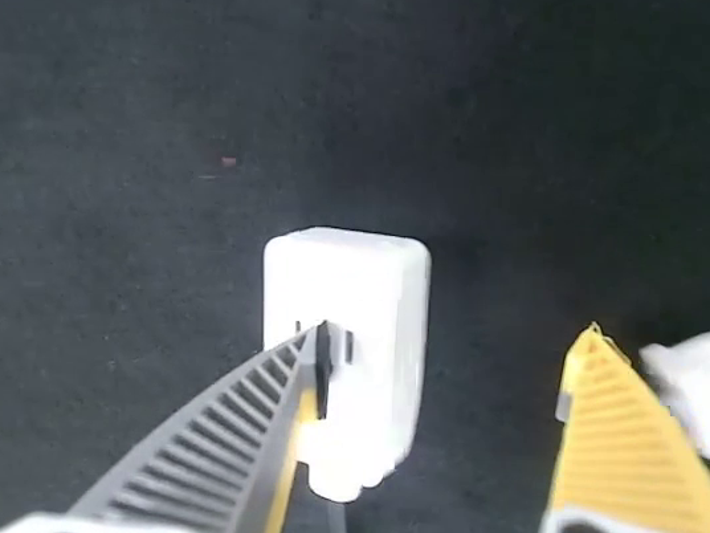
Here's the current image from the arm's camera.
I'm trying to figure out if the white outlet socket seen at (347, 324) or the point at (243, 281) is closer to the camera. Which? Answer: The white outlet socket seen at (347, 324).
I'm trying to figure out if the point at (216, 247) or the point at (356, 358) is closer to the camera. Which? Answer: The point at (356, 358).
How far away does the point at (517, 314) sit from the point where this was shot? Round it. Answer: About 5 inches.
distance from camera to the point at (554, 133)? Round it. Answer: About 5 inches.
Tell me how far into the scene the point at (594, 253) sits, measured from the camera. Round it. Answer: About 5 inches.
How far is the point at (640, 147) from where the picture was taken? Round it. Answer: About 5 inches.
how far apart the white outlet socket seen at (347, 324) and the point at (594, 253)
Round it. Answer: About 2 inches.
